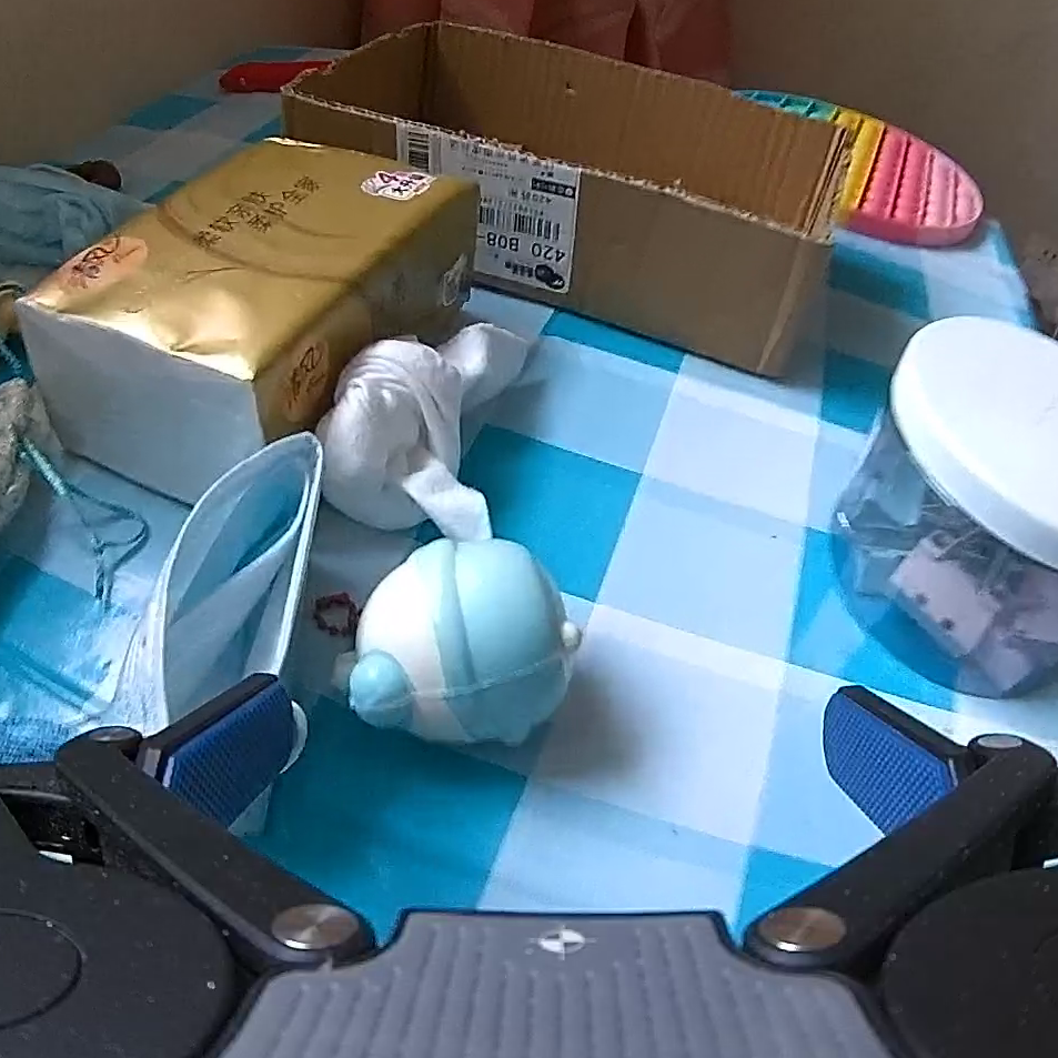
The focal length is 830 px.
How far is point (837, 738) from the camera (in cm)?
12.8
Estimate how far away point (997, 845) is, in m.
0.071
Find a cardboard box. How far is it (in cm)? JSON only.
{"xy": [673, 208], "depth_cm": 27.9}
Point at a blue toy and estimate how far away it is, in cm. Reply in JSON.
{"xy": [463, 638], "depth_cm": 16.8}
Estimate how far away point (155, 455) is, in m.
0.222
